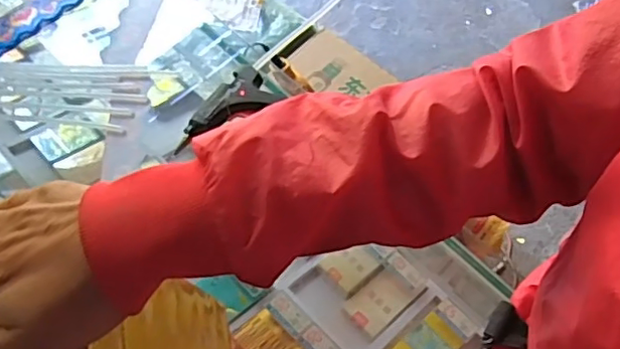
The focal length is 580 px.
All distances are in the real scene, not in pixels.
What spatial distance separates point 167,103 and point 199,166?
58.5cm

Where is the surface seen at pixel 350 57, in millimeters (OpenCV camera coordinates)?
(68, -189, 933)

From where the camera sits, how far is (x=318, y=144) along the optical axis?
1.002 ft

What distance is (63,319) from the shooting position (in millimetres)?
296

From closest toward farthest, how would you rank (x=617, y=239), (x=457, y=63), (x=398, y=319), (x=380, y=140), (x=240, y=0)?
(x=617, y=239), (x=380, y=140), (x=398, y=319), (x=240, y=0), (x=457, y=63)

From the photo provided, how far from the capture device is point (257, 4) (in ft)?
3.21

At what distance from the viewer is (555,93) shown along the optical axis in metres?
0.28

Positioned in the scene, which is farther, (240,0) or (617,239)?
(240,0)

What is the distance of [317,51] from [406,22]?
2.497 feet

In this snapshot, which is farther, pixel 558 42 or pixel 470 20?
pixel 470 20

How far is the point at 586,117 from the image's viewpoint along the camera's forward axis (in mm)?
272

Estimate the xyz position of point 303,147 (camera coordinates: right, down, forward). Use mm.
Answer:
(-2, -14, 300)

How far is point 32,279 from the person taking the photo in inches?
11.73

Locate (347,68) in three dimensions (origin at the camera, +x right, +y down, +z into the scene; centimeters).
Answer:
(6.3, -16.9, 92.6)

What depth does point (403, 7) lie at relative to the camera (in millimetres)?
1633

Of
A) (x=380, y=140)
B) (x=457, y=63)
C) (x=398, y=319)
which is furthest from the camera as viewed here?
(x=457, y=63)

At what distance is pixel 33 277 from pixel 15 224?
39mm

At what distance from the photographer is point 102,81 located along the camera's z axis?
27.05 inches

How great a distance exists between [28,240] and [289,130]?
0.454ft

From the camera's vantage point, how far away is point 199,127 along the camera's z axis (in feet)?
2.02

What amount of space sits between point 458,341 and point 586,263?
0.45 metres

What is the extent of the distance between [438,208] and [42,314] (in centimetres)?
20.1

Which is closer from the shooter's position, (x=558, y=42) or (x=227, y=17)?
(x=558, y=42)
